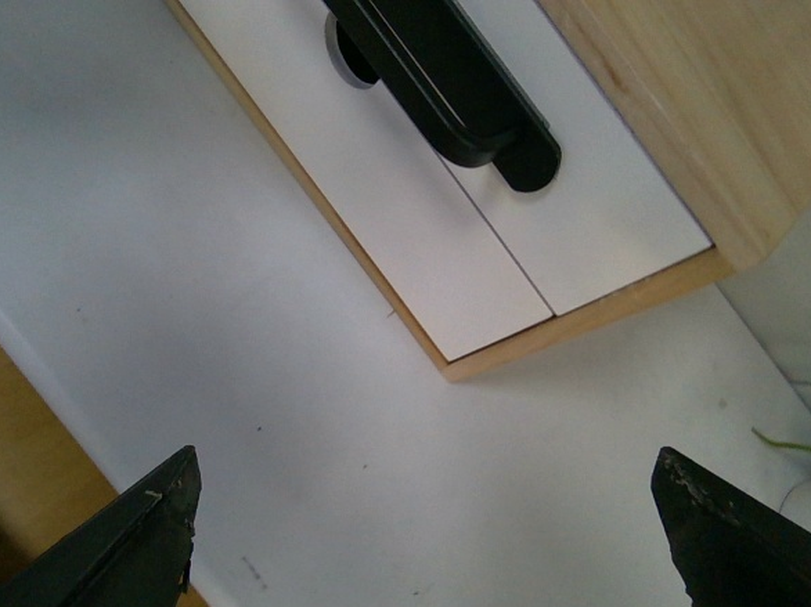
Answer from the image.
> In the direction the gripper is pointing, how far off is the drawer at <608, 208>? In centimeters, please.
13.3 cm ahead.
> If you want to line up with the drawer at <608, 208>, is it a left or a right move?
Should be right.
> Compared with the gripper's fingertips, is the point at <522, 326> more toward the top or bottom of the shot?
The point at <522, 326> is closer to the top edge than the gripper's fingertips.
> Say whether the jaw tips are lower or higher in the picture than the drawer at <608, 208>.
The jaw tips are lower in the picture.
